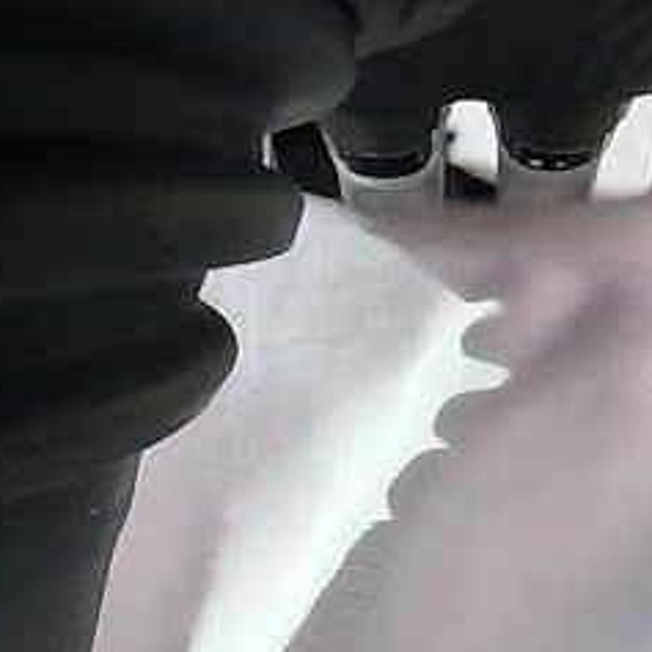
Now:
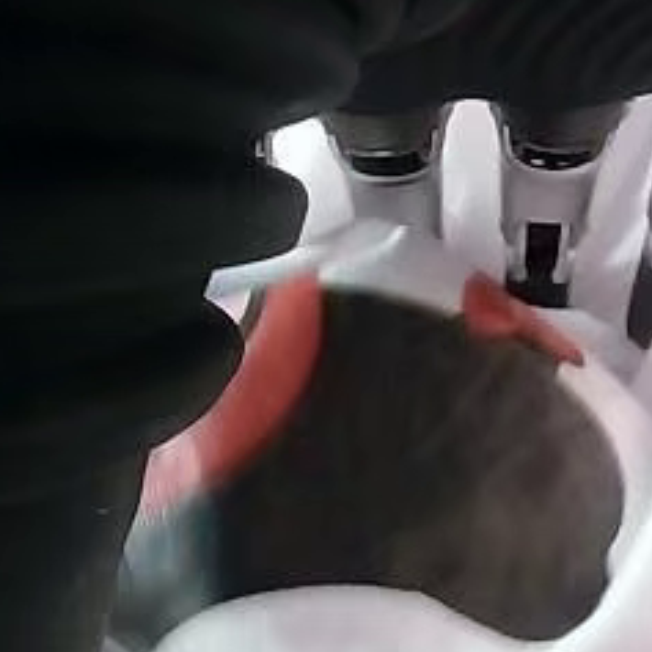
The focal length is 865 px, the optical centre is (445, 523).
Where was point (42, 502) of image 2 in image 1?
on the gripper
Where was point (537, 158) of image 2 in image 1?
on the gripper
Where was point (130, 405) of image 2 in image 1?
on the gripper
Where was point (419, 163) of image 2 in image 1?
on the gripper
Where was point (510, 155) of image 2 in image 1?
on the gripper
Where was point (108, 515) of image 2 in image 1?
on the gripper
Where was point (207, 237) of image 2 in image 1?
on the gripper
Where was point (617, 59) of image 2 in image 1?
on the gripper
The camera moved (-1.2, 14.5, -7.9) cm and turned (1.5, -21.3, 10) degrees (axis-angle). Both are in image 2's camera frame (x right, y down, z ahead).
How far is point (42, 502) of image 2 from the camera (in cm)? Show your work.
Same point in image 1: it moves with the camera, so can't triangulate
Depth by eye: about 6.4 cm
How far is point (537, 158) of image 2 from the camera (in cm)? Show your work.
Same point in image 1: it moves with the camera, so can't triangulate
Depth by eye: about 12.5 cm
